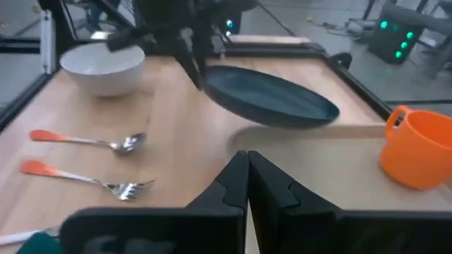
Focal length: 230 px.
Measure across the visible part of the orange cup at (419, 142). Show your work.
Real size ≈ 11.7 cm
Edges: (411, 187), (426, 110)
Size in the image = √((426 − 411)² + (187 − 110)²) = 78 px
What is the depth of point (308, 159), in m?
0.38
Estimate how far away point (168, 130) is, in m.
0.41
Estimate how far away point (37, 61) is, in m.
0.57
